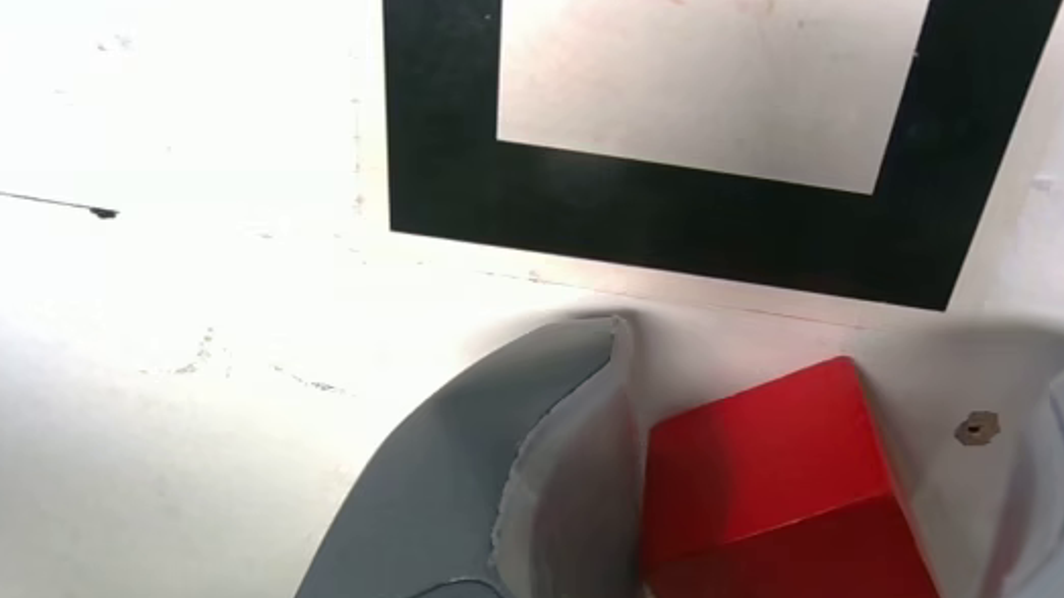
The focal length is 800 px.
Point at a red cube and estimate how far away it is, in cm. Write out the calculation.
Location: (790, 523)
Endpoints: (644, 576), (895, 486)
Span in pixels = √((895 − 644)² + (576 − 486)²) = 267 px
Physical span ≈ 4.0 cm
Depth = focal length × physical span ÷ span in pixels = 800 × 4.0 ÷ 267 = 12.0 cm
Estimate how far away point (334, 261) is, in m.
0.142
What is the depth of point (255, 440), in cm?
16.5
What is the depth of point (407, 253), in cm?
14.0
